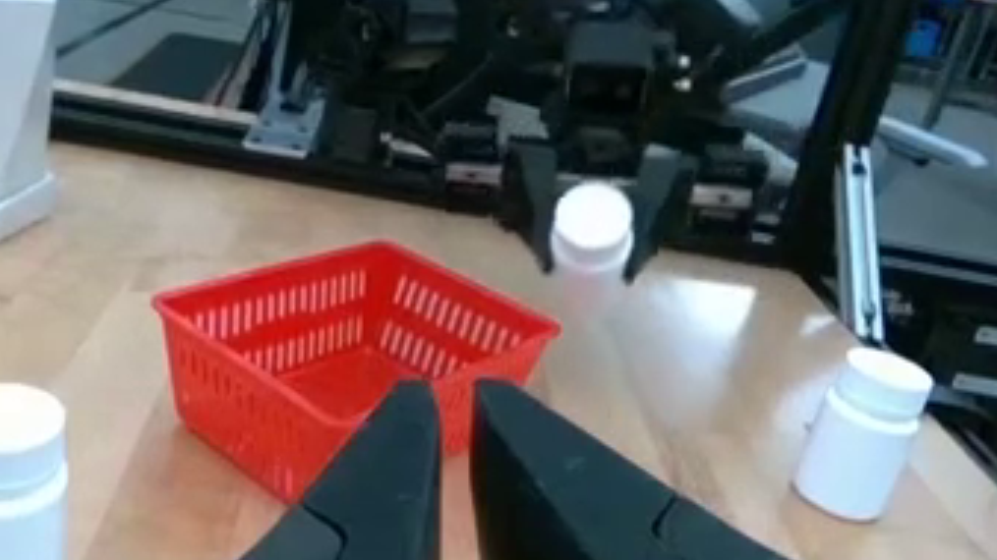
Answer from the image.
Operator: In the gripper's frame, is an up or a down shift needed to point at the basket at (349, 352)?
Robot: down
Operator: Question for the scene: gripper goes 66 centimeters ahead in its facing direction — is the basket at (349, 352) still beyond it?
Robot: no
